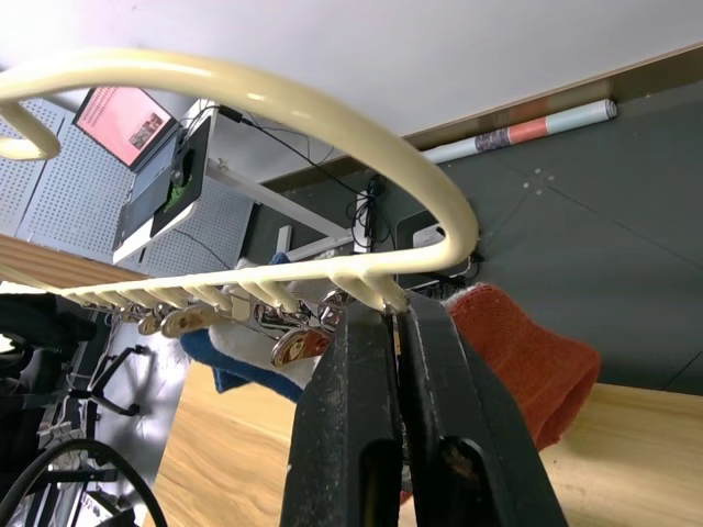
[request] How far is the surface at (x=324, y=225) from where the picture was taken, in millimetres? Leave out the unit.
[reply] 1392
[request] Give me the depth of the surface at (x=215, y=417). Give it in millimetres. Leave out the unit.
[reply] 579
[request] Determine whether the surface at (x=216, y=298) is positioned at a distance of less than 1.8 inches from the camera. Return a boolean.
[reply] False
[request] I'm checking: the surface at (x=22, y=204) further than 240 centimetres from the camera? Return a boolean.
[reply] False
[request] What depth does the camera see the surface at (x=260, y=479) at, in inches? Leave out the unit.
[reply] 18.5
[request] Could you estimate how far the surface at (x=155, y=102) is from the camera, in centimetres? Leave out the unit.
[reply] 124.4
